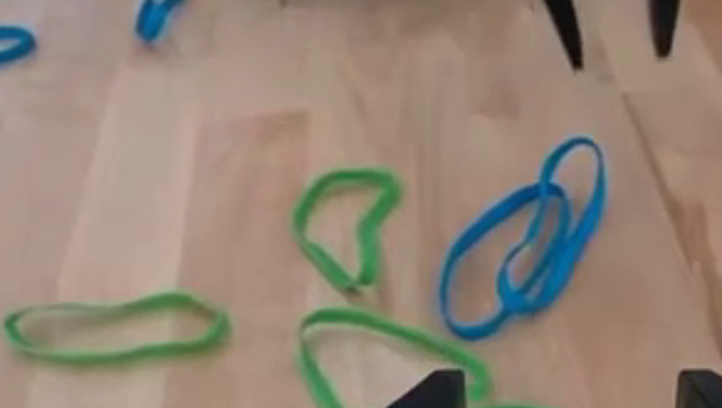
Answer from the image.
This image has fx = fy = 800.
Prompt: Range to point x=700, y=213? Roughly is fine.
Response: ~29cm

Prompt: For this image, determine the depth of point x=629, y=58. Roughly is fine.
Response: ~36cm

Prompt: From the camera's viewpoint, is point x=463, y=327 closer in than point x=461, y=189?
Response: Yes

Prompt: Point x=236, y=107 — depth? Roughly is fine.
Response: ~38cm

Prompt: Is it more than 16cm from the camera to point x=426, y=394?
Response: No

